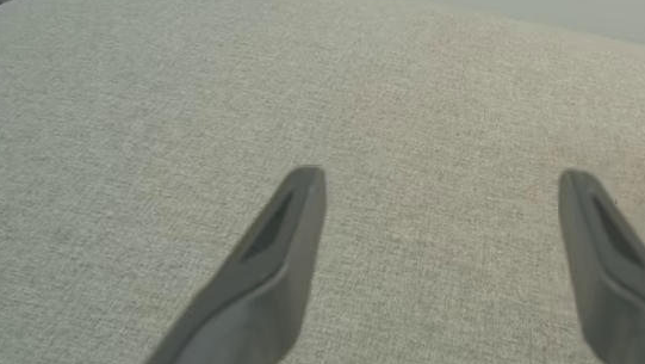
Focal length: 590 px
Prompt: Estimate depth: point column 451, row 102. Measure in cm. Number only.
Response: 33

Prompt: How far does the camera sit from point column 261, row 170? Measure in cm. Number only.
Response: 28

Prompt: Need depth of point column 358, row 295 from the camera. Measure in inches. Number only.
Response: 9

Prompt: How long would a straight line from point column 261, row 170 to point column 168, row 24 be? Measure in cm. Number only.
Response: 17

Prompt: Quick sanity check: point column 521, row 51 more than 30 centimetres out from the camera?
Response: Yes.

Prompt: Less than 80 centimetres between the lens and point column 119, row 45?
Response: Yes.

